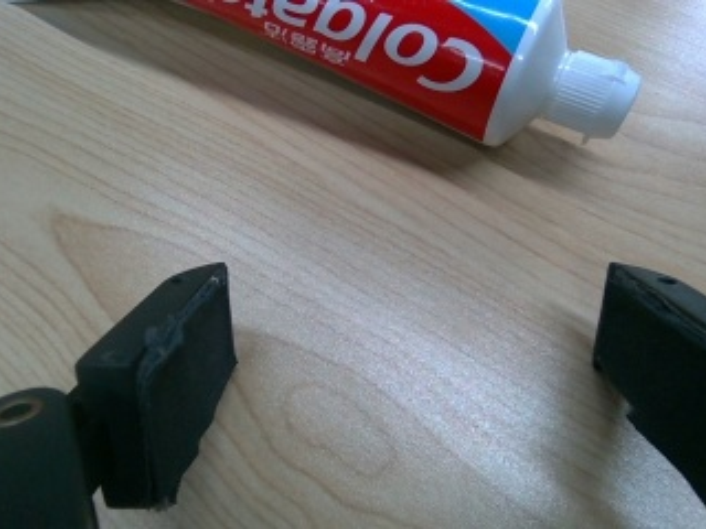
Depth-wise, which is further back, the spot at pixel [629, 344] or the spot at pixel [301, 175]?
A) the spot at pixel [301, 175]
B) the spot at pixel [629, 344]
A
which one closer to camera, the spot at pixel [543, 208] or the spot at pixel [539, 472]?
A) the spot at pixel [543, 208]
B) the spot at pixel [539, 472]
B
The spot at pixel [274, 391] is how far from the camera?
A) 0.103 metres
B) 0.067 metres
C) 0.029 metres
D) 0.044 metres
A
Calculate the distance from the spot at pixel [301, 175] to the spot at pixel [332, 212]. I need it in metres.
0.015 metres
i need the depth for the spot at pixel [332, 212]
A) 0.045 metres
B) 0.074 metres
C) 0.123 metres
C
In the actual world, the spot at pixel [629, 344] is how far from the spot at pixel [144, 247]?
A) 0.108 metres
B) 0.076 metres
A
